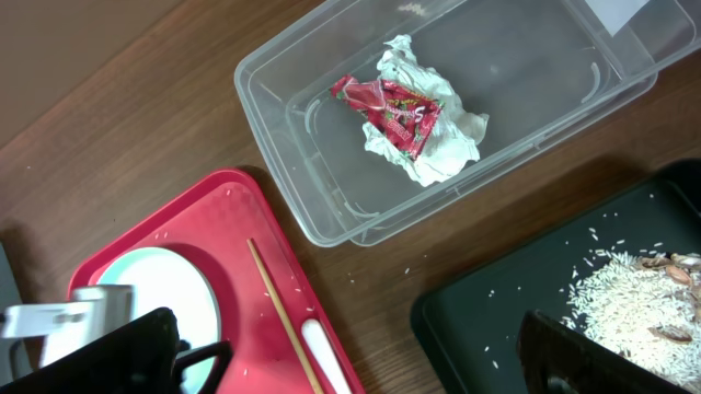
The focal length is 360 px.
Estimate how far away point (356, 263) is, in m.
0.368
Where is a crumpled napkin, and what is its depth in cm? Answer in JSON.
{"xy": [449, 148], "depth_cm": 31.6}
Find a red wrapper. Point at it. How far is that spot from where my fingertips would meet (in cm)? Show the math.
Where the fingertips would meet: at (346, 326), depth ≈ 9.5 cm
Red wrapper: at (389, 109), depth ≈ 33.8 cm
Ahead = object depth − fingertip depth = 33.8 − 9.5 = 24.3 cm
Right of the fingertips ≈ 4.0 cm
Down from the fingertips ≈ -11.7 cm
Total distance = √(ahead² + right² + down²) = √(24.3² + 4.0² + (-11.7)²) = 27.3 cm
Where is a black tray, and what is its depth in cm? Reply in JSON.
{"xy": [493, 317], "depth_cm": 32.7}
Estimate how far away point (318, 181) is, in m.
0.382
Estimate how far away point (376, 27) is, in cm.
36.8
